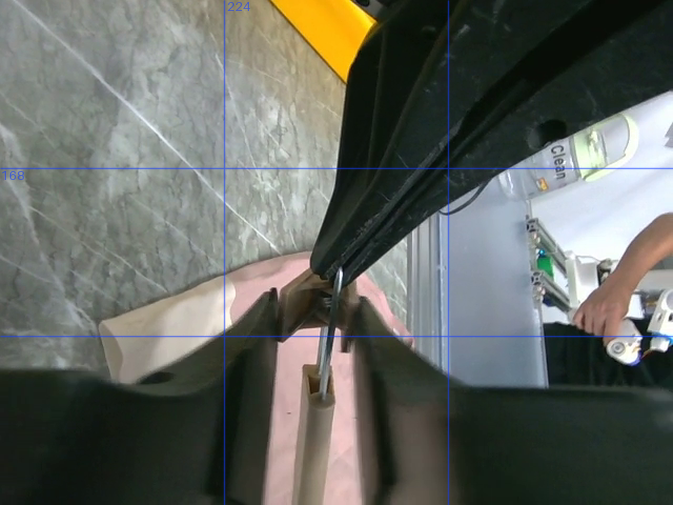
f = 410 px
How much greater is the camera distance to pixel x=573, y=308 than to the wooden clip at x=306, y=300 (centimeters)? around 89.3 centimetres
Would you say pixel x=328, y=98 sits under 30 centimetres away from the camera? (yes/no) no
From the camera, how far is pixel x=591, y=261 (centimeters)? around 105.3 centimetres
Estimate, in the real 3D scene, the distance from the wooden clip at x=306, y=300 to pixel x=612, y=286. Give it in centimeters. around 87.7 centimetres
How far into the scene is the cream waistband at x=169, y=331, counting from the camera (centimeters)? around 22.9 centimetres
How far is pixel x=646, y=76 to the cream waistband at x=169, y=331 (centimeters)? around 22.8 centimetres
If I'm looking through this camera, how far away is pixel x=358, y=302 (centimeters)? around 13.4 centimetres
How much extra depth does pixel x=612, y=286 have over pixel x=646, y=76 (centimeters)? around 73.0 centimetres
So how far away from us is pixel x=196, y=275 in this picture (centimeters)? around 24.9 centimetres
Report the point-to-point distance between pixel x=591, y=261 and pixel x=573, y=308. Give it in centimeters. around 13.5 centimetres
